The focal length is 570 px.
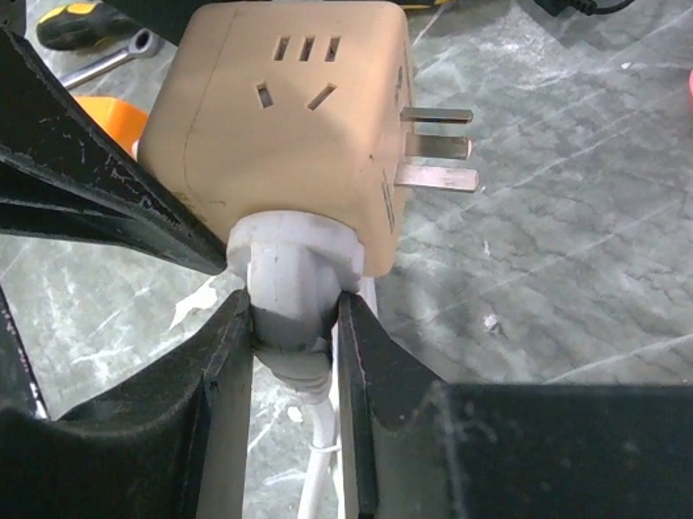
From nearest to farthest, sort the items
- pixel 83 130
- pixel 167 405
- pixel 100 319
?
pixel 167 405
pixel 83 130
pixel 100 319

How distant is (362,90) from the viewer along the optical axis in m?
0.126

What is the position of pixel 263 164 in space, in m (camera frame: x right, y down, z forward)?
(-0.018, -0.021, 0.125)

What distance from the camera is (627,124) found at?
0.211 meters

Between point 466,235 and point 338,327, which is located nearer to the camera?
point 338,327

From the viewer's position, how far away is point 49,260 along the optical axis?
0.365 m

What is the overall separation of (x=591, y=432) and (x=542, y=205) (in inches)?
7.79

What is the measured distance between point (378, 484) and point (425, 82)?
0.219 metres

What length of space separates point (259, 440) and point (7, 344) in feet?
0.706

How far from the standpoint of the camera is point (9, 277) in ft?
1.255

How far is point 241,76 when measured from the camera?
133mm

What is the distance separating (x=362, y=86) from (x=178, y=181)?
48mm

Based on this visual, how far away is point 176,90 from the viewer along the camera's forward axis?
0.444 ft

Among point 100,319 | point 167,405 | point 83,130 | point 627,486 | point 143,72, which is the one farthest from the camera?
point 143,72

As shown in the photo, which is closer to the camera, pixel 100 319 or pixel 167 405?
pixel 167 405

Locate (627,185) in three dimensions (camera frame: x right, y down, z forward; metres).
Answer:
(0.101, -0.027, 0.207)

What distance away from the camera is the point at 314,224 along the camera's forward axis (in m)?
0.128

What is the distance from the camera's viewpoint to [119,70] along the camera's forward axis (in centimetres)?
36.9

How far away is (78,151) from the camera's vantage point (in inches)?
4.32

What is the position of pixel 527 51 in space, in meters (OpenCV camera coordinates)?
(0.075, -0.086, 0.235)

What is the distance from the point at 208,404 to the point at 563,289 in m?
0.163

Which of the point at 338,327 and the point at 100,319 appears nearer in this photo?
the point at 338,327

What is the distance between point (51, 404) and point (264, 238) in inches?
10.79
